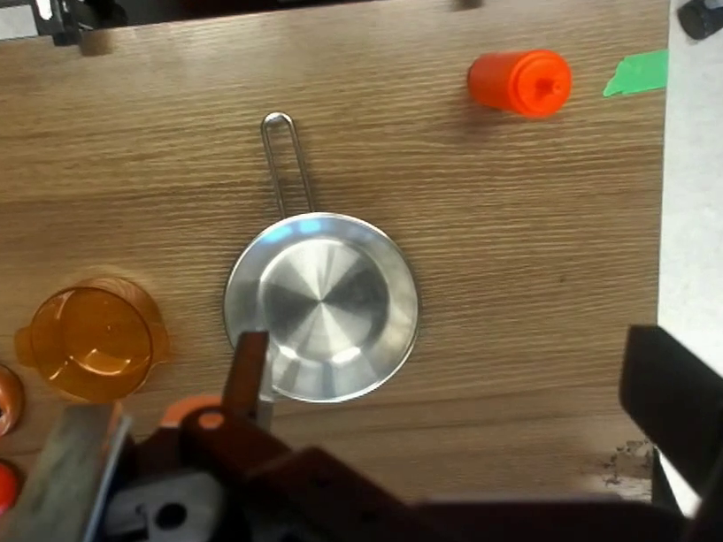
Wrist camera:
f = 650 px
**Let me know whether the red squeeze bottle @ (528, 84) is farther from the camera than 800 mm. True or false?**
false

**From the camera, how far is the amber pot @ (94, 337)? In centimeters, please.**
46.2 cm

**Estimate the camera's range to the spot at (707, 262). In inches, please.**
47.9 in

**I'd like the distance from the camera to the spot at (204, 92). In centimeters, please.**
43.0 cm

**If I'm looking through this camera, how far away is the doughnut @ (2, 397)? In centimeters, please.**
45.6 cm

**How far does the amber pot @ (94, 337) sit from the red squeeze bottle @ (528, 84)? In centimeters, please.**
33.7 cm

